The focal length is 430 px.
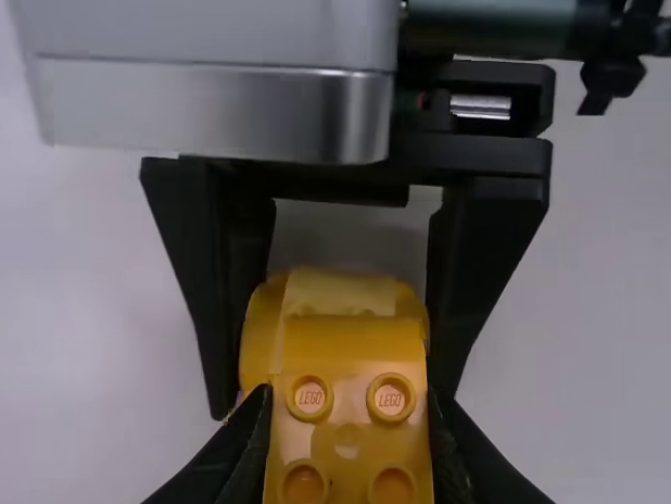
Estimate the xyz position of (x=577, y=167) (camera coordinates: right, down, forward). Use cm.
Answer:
(11.5, -4.0, 20.0)

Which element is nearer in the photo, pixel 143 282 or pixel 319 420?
pixel 319 420

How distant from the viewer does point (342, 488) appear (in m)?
0.079

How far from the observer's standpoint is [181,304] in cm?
16.2

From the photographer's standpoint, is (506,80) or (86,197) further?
(86,197)

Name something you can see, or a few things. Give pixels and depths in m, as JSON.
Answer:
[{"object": "yellow four-stud block", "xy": [351, 439], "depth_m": 0.083}]

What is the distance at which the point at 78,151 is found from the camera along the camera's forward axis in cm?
19.6

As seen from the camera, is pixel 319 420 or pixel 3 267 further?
pixel 3 267

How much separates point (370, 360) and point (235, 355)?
51 millimetres

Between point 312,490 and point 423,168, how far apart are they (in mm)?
68

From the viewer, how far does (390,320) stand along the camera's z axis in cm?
10.0

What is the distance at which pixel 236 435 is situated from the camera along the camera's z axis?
6.9 cm

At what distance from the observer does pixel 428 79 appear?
0.316 ft

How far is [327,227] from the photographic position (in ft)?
0.589

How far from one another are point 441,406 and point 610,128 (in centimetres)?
20.3

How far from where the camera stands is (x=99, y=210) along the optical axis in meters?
0.181

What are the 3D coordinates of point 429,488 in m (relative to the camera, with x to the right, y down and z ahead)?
(0.018, 0.046, 0.081)

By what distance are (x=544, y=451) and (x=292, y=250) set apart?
4.58 inches
